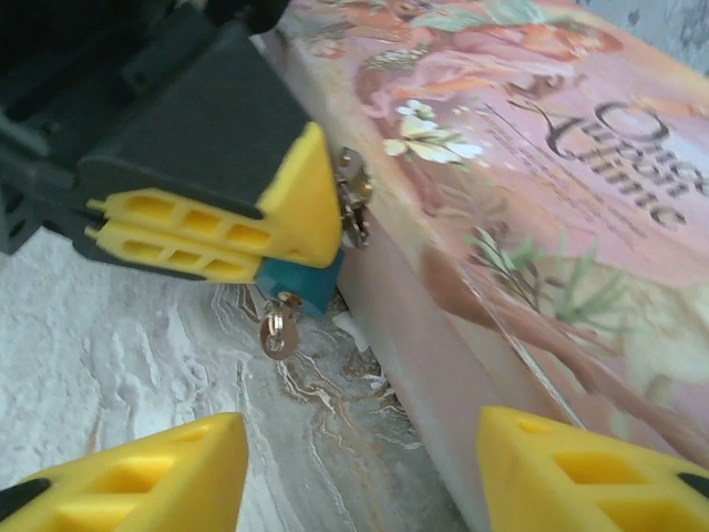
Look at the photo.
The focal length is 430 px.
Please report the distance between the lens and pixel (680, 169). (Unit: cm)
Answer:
14.8 cm
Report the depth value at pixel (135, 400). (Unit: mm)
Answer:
169 mm
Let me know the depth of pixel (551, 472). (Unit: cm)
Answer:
6.4 cm
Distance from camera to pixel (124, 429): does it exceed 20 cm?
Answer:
no
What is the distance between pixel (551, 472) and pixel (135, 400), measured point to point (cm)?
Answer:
15.7 cm
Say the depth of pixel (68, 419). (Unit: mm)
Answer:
162 mm
